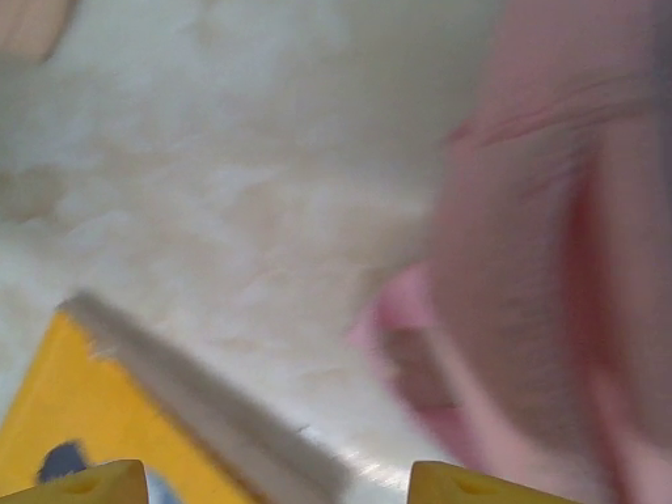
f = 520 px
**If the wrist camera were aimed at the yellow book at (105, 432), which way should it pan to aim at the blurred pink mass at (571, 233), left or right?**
right

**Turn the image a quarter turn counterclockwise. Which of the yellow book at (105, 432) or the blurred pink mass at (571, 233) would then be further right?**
the yellow book

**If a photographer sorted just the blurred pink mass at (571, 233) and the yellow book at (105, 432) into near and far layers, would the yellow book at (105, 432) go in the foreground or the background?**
the background

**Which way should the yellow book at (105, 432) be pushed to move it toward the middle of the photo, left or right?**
right

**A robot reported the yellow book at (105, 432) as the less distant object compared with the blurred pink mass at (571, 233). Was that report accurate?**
no

